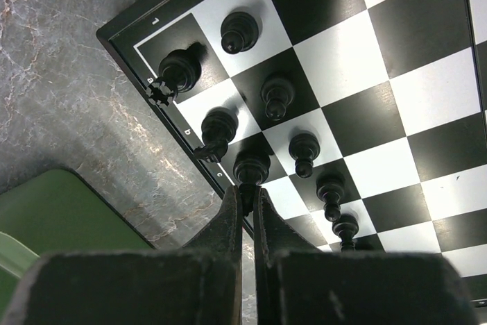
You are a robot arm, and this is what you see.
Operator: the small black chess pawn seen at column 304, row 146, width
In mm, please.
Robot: 14 mm
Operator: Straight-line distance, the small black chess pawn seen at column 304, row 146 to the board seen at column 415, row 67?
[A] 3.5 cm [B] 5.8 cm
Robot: B
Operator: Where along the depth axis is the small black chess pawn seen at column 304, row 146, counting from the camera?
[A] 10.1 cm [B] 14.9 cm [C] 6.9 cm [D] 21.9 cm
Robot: B
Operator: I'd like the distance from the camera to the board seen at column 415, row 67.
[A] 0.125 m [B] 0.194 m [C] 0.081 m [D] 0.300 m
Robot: A
